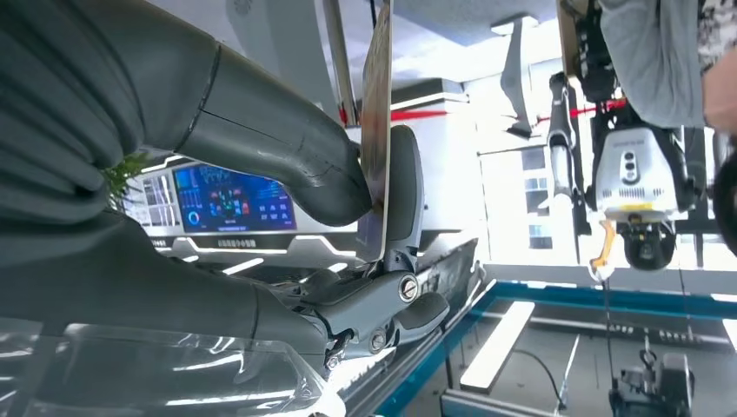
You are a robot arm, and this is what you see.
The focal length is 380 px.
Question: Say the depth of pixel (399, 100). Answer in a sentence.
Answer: The distance between the camera and pixel (399, 100) comes out to 5.42 m.

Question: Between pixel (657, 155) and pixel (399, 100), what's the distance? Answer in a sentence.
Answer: From pixel (657, 155) to pixel (399, 100) it is 4.24 m.

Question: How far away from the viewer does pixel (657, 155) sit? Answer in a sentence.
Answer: In camera coordinates, pixel (657, 155) has a depth of 1.48 m.

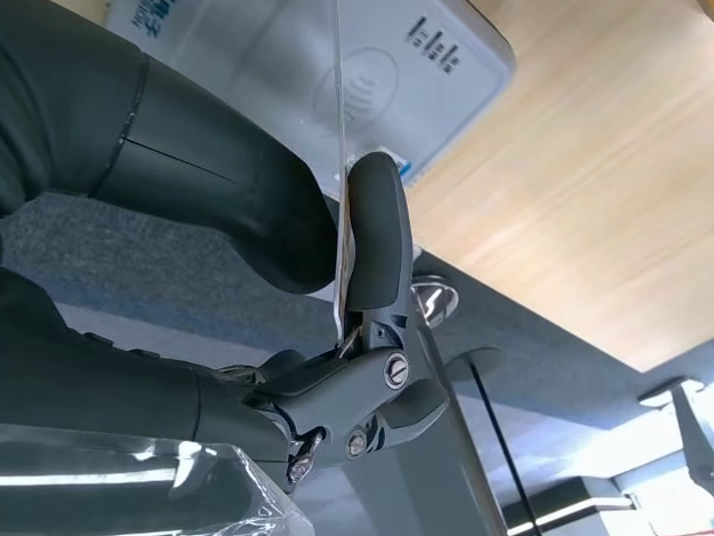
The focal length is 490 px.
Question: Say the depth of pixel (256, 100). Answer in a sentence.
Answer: The distance between the camera and pixel (256, 100) comes out to 0.17 m.

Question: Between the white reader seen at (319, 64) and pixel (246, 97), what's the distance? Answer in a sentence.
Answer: From the white reader seen at (319, 64) to pixel (246, 97) it is 0.03 m.

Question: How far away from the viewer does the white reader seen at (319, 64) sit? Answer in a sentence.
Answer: In camera coordinates, the white reader seen at (319, 64) has a depth of 0.16 m.

